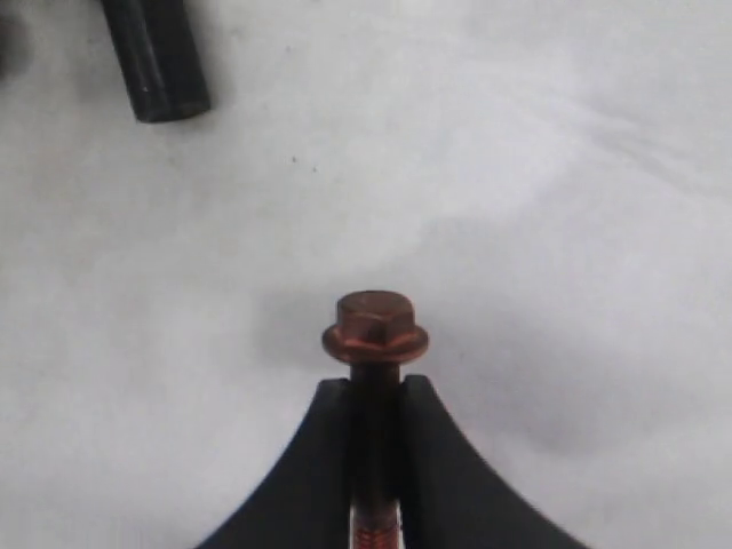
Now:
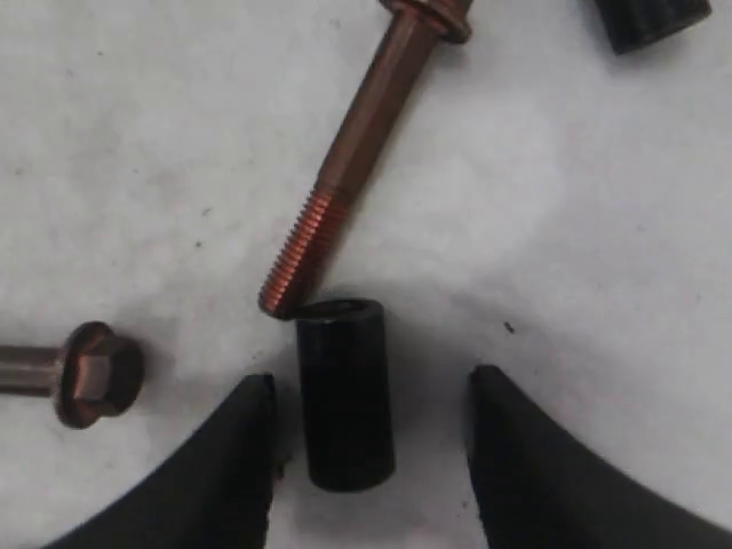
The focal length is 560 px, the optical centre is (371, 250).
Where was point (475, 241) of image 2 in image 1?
out of view
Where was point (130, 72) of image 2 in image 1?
out of view
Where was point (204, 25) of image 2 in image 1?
out of view
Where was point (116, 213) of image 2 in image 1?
out of view
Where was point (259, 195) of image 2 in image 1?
out of view
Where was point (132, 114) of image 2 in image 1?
out of view
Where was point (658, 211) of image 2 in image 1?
out of view
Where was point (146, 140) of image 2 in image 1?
out of view
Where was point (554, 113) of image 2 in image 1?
out of view
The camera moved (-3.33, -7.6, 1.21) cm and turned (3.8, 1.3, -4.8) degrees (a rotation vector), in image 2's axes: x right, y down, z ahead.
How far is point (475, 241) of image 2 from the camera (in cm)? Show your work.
Same point in image 1: out of view, so can't triangulate
Depth ≈ 13.2 cm
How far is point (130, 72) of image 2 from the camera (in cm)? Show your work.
Same point in image 1: out of view, so can't triangulate
Depth ≈ 12.4 cm
